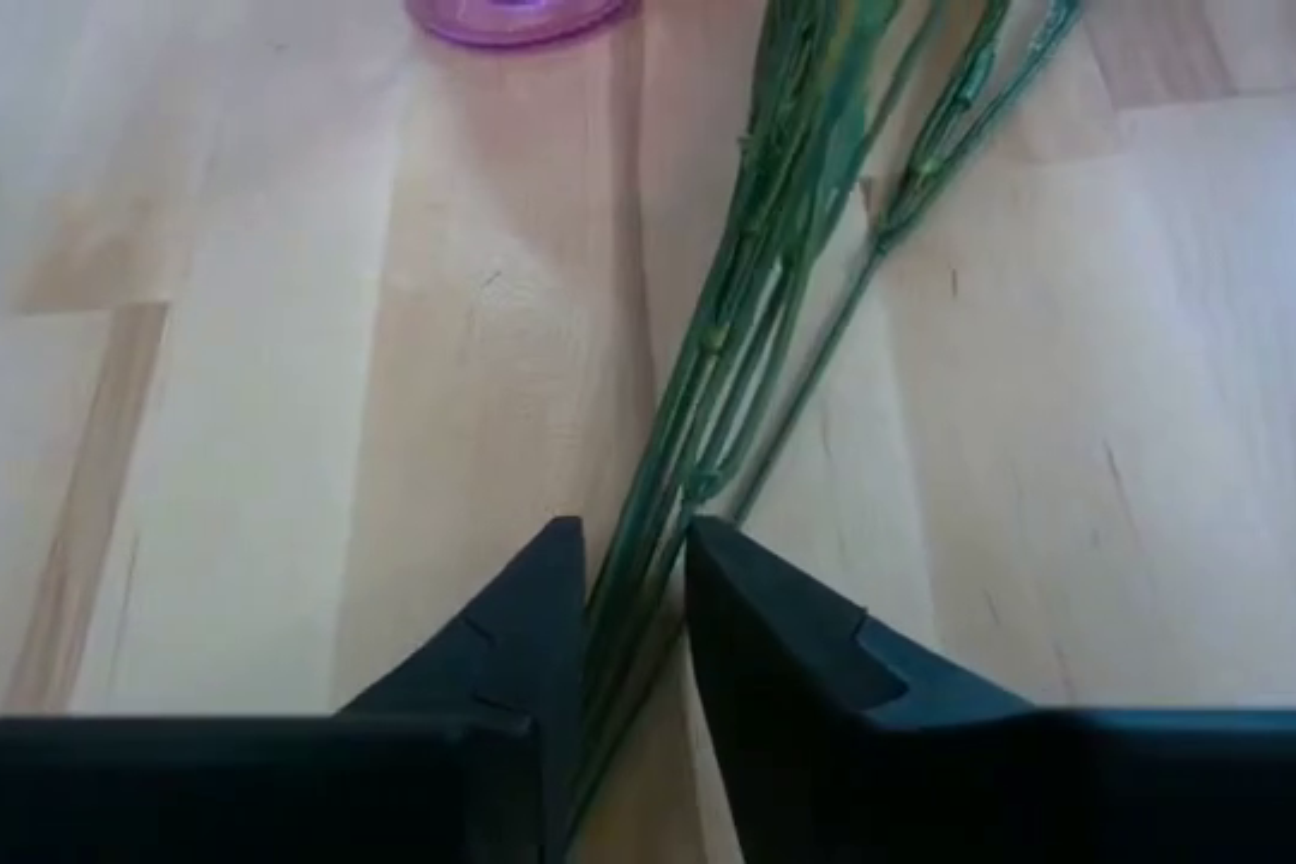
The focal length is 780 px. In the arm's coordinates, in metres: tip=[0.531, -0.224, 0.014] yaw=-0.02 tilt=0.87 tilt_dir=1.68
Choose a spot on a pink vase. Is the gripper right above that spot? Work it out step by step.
Pink vase: pixel (493, 34)
Going straight down, the gripper lands at: (653, 563)
Error right in the image ≈ -0.027 m
Error up in the image ≈ 0.112 m
Image right, in the arm's axes = (cos(yaw), sin(yaw)) = (cos(-0.02), sin(-0.02)) = (1.000, -0.020)
Image up, in the arm's axes = (-sin(yaw), cos(yaw)) = (0.020, 1.000)
Move = error right × image right + error up × image up = -0.027 × (1.000, -0.020) + 0.112 × (0.020, 1.000) = (-0.025, 0.113) m
Goal = tip + move = (0.531, -0.224) + (-0.025, 0.113) = (0.506, -0.111) m
Length of the move = √((-0.025)² + 0.113²) = 0.116 m
Lined up (within 0.02 m)? 0.116 ≥ 0.02, so no
